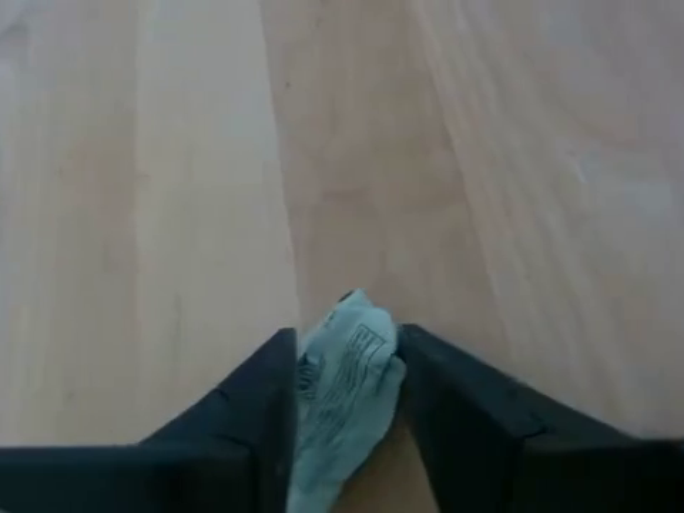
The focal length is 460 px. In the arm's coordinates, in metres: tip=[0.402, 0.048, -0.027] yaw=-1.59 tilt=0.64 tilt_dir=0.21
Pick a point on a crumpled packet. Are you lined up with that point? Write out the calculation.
Crumpled packet: at (345, 355)
Going straight down, the gripper lands at: (345, 342)
Gap right in the picture ~ 0.002 m
Gap up in the picture ~ -0.004 m
Picture right, in the arm's axes = (cos(yaw), sin(yaw)) = (cos(-1.59), sin(-1.59)) = (-0.019, -1.000)
Picture up, in the arm's axes = (-sin(yaw), cos(yaw)) = (1.000, -0.019)
Move = gap right * picture right + gap up * picture up = 0.002 * (-0.019, -1.000) + (-0.004) * (1.000, -0.019) = (-0.004, -0.002) m
Target = tip + move = (0.402, 0.048) + (-0.004, -0.002) = (0.398, 0.046) m
Length of the move = sqrt((-0.004)**2 + (-0.002)**2) = 0.004 m
Lined up (within 0.02 m)? 0.004 < 0.02, so yes
